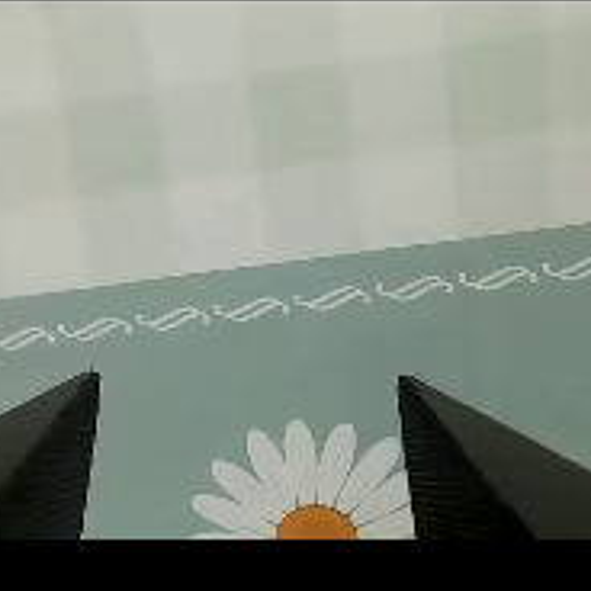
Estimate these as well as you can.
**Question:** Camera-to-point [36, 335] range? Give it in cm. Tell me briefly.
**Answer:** The camera sees point [36, 335] at a depth of 33.8 cm.

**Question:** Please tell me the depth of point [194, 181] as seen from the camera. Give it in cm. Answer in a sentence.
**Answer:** The distance between the camera and point [194, 181] comes out to 32.1 cm.

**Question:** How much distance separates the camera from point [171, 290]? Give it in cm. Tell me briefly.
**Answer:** The camera sees point [171, 290] at a depth of 33.2 cm.

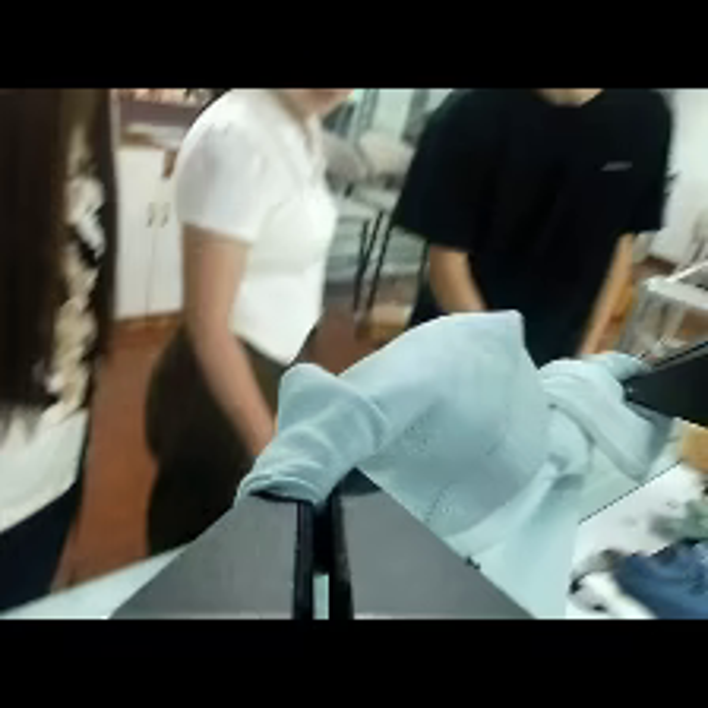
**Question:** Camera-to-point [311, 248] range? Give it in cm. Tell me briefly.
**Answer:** The camera sees point [311, 248] at a depth of 110.5 cm.

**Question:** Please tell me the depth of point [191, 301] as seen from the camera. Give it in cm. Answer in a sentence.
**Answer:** The distance between the camera and point [191, 301] comes out to 102.7 cm.

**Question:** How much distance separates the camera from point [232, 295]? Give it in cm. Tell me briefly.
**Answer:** The camera sees point [232, 295] at a depth of 103.5 cm.

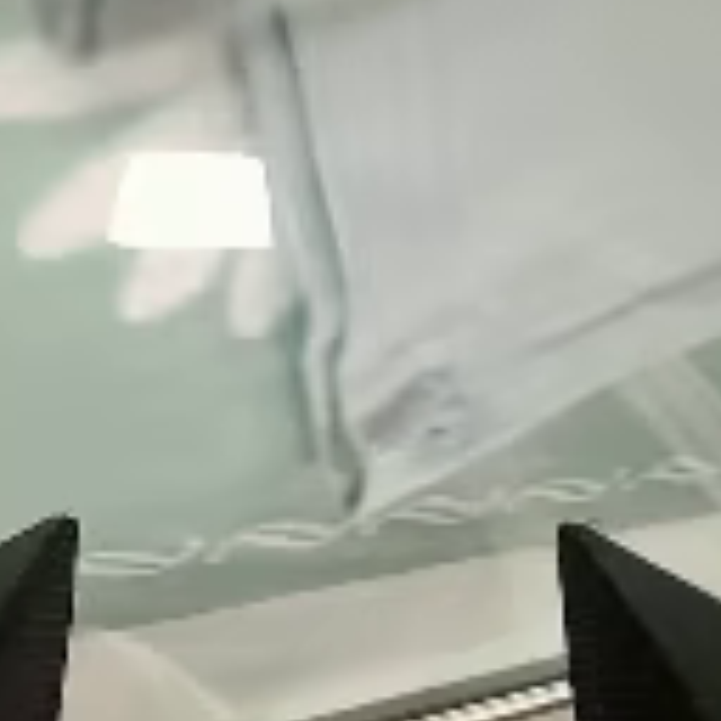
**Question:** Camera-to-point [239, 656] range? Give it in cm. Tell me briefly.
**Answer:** The camera sees point [239, 656] at a depth of 28.9 cm.

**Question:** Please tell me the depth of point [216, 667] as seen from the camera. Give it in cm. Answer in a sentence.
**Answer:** The distance between the camera and point [216, 667] comes out to 28.8 cm.

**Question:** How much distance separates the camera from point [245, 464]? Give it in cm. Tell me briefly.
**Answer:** The camera sees point [245, 464] at a depth of 25.0 cm.

